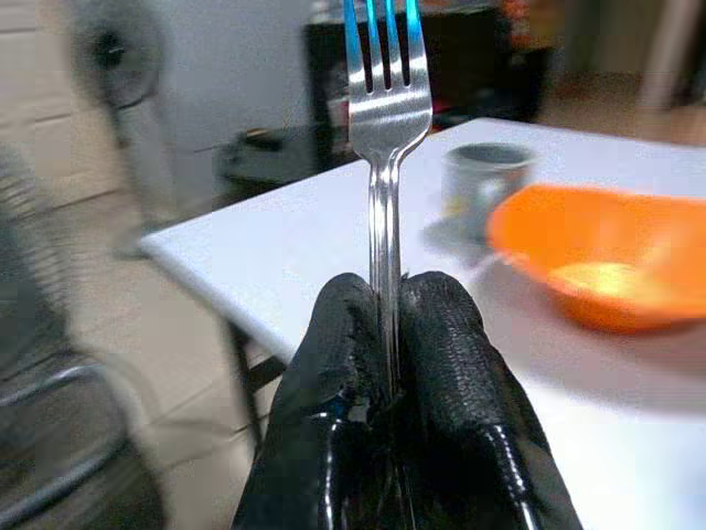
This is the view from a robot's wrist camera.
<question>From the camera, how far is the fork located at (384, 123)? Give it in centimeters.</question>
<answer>Maybe 11.6 cm.</answer>
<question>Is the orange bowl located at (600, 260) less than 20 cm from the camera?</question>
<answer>no</answer>
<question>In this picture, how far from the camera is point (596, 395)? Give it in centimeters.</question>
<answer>Estimated at 26.7 cm.</answer>
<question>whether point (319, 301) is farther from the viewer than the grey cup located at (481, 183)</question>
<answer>no</answer>
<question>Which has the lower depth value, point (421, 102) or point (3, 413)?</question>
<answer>Point (421, 102), I think.</answer>
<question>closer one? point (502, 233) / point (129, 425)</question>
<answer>Should be point (502, 233).</answer>
